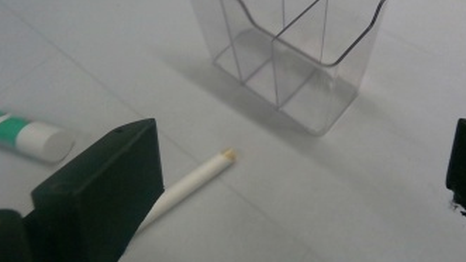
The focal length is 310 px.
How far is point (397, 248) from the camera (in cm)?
19.7
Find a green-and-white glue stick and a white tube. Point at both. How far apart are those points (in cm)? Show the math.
Green-and-white glue stick: at (35, 138), depth ≈ 22.7 cm
White tube: at (175, 193), depth ≈ 21.5 cm
Difference across the image ≈ 11.5 cm
Depth difference = 22.7 − 21.5 = 1.2 cm
Straight-line distance = √(difference across the image² + depth difference²) = √(11.5² + 1.2²) = 11.6 cm
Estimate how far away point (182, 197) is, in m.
0.22
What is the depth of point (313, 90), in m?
0.20
